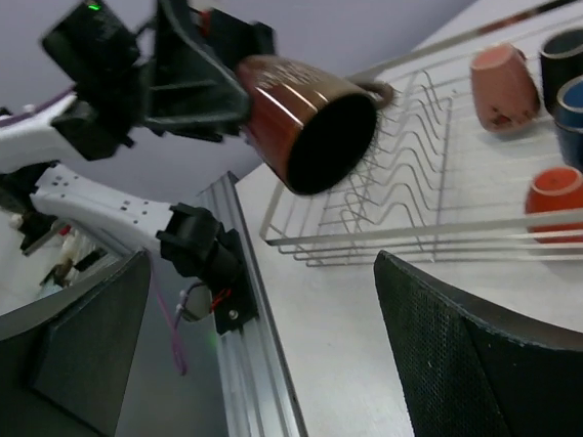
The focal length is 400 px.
From the camera's view, is it untrue that the blue mug @ (568, 112) is not to the left of the brown mug @ (313, 110)?
a) yes
b) no
b

Of the two ends of the x-interval covering the pink mug @ (506, 99) and the brown mug @ (313, 110), which, right or left, is set by the pink mug @ (506, 99)?
a) left
b) right
b

To move the black mug @ (560, 53) farther from the frame's centre, would a right or left pan of the camera help?
a) right
b) left
b

Someone directly in front of the camera, looking back at it, wants to face the orange bowl @ (556, 188). Should they turn left or right?
a) left
b) right
a

In the camera image, if the gripper moves a little to the left, is it moving toward or away from the black mug @ (560, 53)?
a) away from
b) toward
a

Taking leftward in the camera view as positive, is the sideways position of the pink mug @ (506, 99) minus that of the gripper negative or positive?
a) positive
b) negative
b

